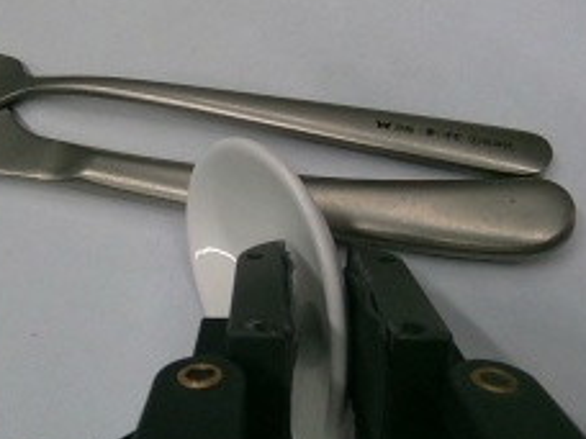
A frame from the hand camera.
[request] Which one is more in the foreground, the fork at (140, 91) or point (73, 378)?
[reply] point (73, 378)
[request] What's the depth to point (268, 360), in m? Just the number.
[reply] 0.070
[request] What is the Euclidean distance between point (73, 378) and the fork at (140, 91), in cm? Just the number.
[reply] 7.1
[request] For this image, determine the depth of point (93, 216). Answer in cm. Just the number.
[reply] 12.9
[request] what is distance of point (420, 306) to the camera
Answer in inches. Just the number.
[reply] 3.0
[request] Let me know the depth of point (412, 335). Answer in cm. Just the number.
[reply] 7.0
